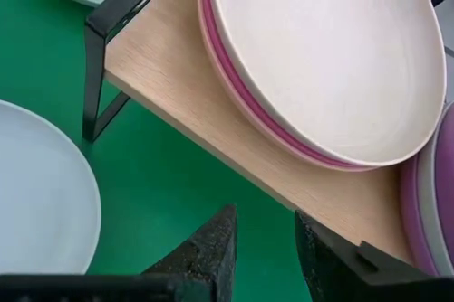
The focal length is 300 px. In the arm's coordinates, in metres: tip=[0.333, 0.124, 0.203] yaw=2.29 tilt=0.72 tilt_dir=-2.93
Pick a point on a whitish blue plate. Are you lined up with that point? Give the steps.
Whitish blue plate: at (4, 189)
Where the gripper would land if lowered straight down: (162, 231)
Error right in the image: about -0.133 m
Error up in the image: about 0.032 m
Image right, in the arm's axes = (cos(yaw), sin(yaw)) = (cos(2.29), sin(2.29)) = (-0.659, 0.752)
Image up, in the arm's axes = (-sin(yaw), cos(yaw)) = (-0.752, -0.659)
Move = error right * image right + error up * image up = -0.133 * (-0.659, 0.752) + 0.032 * (-0.752, -0.659) = (0.064, -0.121) m
Goal = tip + move = (0.333, 0.124) + (0.064, -0.121) = (0.397, 0.003) m
Length of the move = sqrt(0.064^2 + (-0.121)^2) = 0.137 m
Lined up (within 0.02 m)? 0.137 >= 0.02, so no
